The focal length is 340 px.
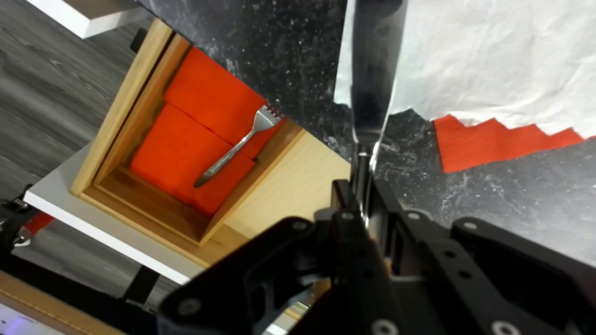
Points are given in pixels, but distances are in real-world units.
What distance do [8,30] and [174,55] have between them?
47.05 inches

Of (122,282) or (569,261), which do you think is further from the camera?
(122,282)

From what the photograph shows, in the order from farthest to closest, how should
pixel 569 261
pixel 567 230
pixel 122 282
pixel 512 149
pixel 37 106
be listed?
pixel 122 282 > pixel 37 106 > pixel 567 230 > pixel 512 149 > pixel 569 261

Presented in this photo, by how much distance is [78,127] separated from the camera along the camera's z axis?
1299 millimetres

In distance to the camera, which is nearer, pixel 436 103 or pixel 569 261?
pixel 569 261

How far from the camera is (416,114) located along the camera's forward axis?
236mm

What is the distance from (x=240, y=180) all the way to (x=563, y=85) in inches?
13.68

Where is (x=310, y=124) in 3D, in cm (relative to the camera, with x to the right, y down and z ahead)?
(0.7, -3.2, 24.8)

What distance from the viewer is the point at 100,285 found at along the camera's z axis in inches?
70.87

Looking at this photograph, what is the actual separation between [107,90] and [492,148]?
129.6cm

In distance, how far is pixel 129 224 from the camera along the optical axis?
0.424 m

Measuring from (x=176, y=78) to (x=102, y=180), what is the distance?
0.531 ft

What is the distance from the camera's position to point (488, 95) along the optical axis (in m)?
0.222

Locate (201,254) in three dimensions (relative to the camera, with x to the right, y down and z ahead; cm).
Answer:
(-13.1, 11.5, 45.4)

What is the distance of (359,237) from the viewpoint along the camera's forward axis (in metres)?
0.108

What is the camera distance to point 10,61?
3.893 ft

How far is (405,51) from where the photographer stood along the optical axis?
0.214 m
